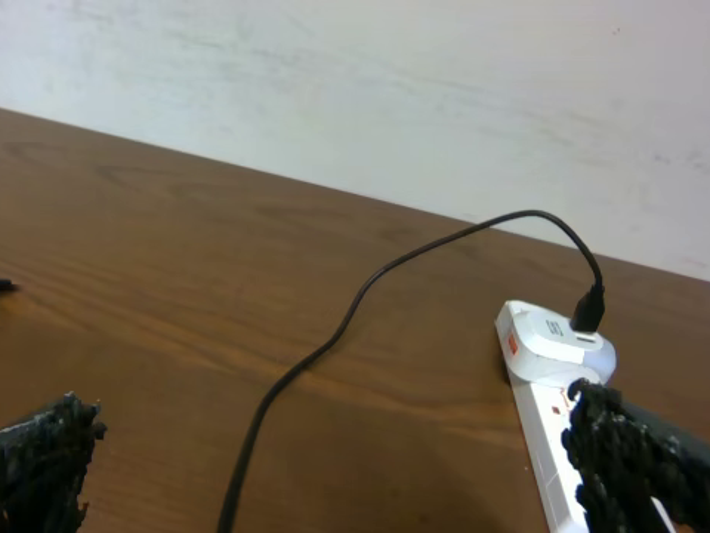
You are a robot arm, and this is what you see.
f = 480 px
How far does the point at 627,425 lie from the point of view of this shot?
8.5 centimetres
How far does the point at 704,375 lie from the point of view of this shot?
45.2 centimetres
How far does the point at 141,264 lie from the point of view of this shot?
39.2 centimetres
